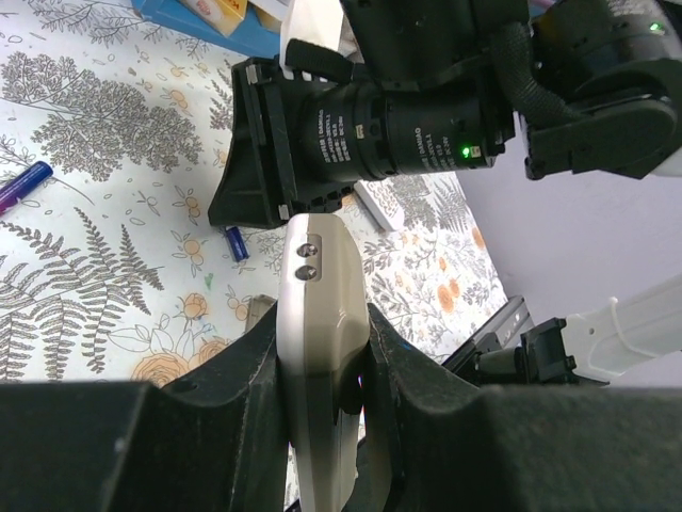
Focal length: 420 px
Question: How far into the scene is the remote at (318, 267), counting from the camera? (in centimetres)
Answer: 10.2cm.

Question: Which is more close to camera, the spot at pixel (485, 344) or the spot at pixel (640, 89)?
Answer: The spot at pixel (640, 89).

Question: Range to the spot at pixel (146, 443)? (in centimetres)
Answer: 4.1cm.

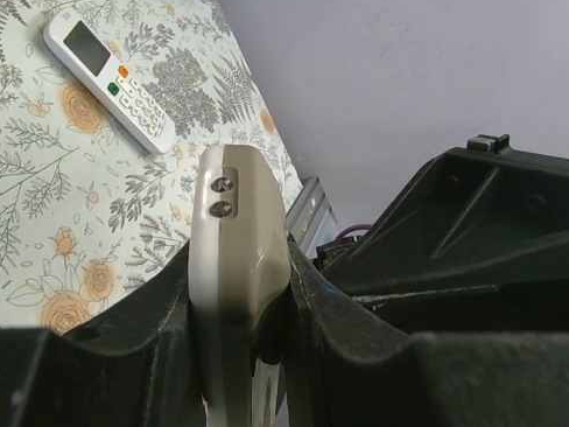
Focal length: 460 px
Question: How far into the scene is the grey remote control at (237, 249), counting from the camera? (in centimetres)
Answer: 9.3cm.

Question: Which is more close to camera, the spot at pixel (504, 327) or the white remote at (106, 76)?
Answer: The spot at pixel (504, 327).

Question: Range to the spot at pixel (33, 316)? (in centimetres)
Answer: 27.6cm.

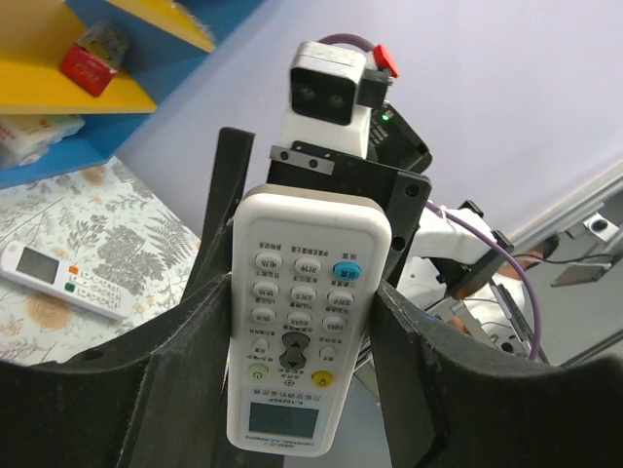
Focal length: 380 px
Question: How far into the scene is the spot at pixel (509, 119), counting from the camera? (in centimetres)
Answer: 73.4cm.

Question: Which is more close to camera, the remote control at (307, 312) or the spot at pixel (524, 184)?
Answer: The remote control at (307, 312).

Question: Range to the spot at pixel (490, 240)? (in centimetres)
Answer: 47.7cm.

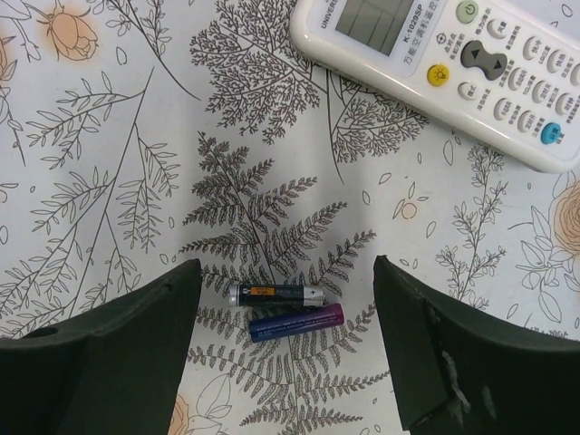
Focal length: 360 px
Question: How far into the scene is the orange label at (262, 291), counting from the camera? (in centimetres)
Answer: 15.7cm.

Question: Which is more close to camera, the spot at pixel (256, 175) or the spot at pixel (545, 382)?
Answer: The spot at pixel (545, 382).

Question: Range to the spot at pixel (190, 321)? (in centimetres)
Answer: 13.3cm.

